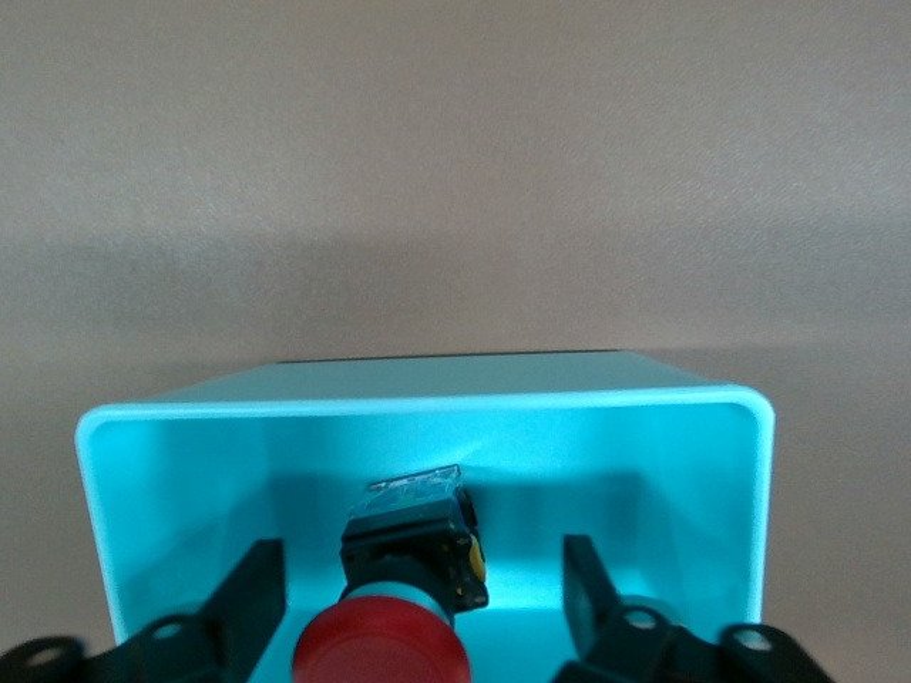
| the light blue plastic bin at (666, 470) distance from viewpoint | 159 millimeters |
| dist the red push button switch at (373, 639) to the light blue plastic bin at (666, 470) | 95 millimeters |
